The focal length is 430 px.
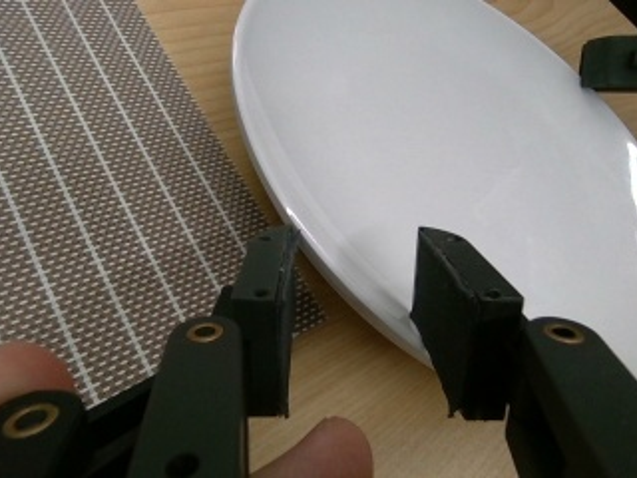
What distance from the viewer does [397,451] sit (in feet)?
0.403

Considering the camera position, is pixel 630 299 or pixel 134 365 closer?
pixel 134 365

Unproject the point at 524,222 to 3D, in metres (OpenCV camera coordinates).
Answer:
(0.086, -0.007, 0.180)

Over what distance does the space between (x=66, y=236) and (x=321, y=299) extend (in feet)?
0.243

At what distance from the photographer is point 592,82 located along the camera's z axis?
21.3cm

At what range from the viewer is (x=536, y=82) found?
22.0 centimetres

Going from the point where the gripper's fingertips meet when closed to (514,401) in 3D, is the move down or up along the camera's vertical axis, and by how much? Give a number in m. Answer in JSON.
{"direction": "down", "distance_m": 0.019}

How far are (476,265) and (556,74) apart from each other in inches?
7.55

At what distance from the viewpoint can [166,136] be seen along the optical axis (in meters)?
0.142

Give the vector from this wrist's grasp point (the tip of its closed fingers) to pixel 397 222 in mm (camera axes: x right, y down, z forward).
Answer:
(17, -13, 33)

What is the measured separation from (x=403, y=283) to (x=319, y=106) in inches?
2.94

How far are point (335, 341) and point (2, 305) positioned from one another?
0.284ft

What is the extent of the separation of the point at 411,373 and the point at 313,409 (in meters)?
0.036

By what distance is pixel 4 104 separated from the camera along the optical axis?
125 mm

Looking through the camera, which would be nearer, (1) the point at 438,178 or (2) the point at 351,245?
(2) the point at 351,245

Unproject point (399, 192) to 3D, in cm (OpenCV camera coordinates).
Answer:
(3.0, -1.7, 15.9)

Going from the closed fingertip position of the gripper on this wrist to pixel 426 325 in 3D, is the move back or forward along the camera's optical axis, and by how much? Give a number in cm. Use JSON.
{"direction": "back", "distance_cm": 2.2}

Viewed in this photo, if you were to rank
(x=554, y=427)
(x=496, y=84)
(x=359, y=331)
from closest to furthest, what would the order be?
(x=554, y=427)
(x=359, y=331)
(x=496, y=84)

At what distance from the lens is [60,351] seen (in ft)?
0.330

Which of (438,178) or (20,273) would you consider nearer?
(20,273)

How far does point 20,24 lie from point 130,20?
3.6 centimetres

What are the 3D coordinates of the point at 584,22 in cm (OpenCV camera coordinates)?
(22.9, -18.6, 37.0)

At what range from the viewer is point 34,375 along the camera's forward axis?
0.213 ft

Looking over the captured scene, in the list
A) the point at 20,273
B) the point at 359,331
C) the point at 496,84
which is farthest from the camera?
the point at 496,84

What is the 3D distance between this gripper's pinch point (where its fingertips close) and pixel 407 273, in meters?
0.021

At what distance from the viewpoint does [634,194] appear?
8.24 inches

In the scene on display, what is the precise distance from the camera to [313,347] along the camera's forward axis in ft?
0.420
